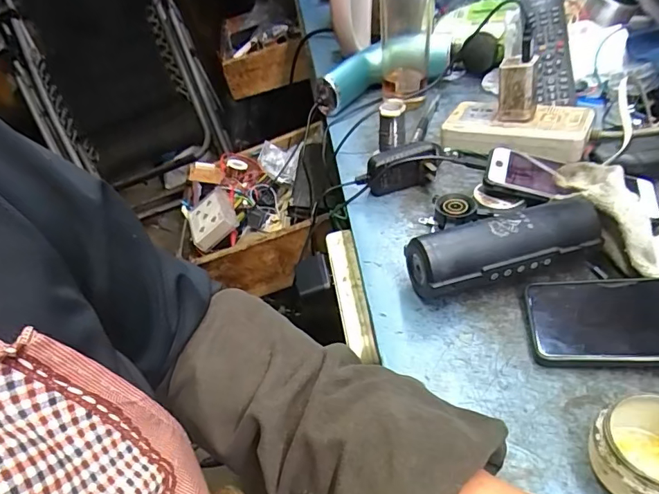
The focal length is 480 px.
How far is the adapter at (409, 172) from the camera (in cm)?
50.9
